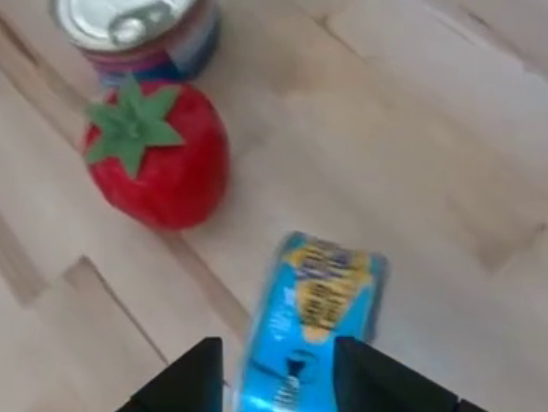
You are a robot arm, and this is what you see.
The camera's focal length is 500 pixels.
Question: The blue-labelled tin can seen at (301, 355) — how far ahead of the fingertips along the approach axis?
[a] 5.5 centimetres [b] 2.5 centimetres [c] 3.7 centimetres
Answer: [b] 2.5 centimetres

